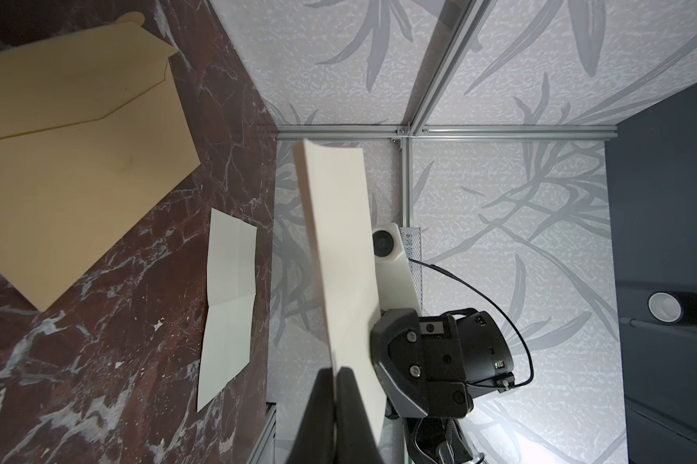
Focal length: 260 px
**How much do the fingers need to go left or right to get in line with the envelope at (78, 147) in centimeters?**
Left 18.6cm.

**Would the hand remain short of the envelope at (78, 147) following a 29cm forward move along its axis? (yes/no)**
No.

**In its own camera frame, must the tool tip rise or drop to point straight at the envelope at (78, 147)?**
Up.

